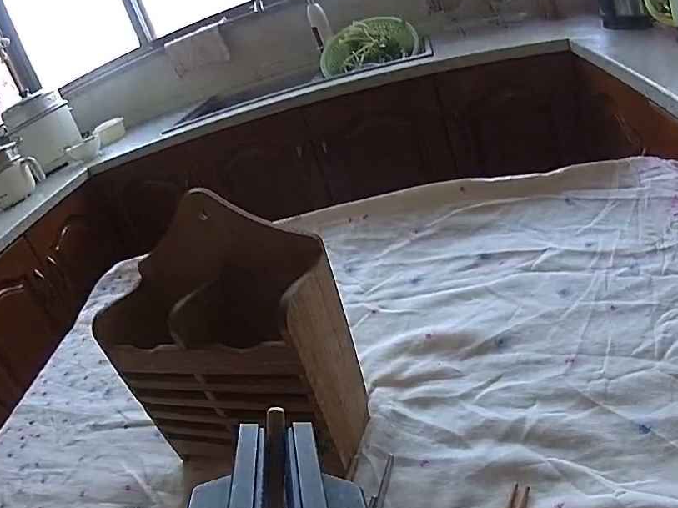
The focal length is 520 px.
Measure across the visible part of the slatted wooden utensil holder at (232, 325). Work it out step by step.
Real size ≈ 18.0 cm
Edges: (124, 296), (366, 395)
Size in the image = √((366 − 124)² + (395 − 296)²) = 261 px
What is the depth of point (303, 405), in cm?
29.0
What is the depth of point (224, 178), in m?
1.416
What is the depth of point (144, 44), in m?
1.927
